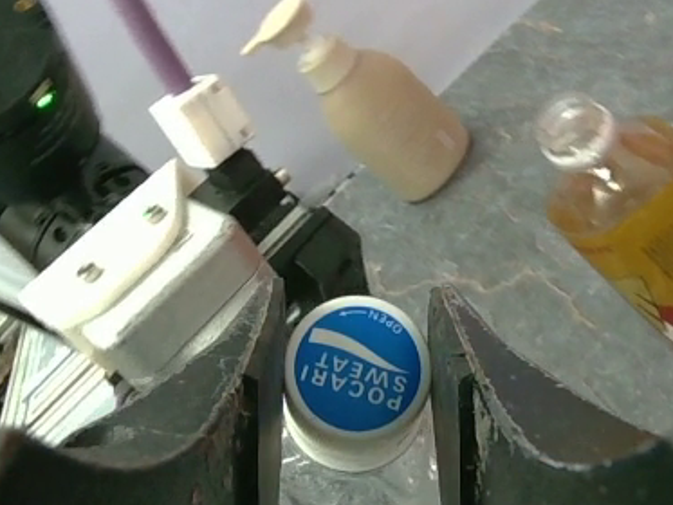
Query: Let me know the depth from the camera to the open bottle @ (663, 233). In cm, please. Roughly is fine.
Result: about 29 centimeters
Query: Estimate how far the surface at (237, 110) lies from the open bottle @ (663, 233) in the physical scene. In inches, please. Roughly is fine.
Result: about 8 inches
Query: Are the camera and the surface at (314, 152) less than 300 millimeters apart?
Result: no
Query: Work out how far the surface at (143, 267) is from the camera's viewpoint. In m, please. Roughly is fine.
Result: about 0.16 meters
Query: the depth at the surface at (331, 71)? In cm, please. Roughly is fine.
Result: about 55 centimeters
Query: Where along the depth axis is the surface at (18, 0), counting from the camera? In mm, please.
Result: about 199 millimeters
